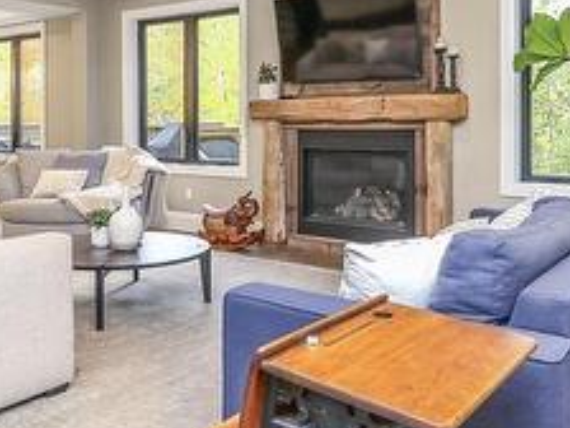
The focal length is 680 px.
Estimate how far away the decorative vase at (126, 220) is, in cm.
394.1
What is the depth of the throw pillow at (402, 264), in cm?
187.6
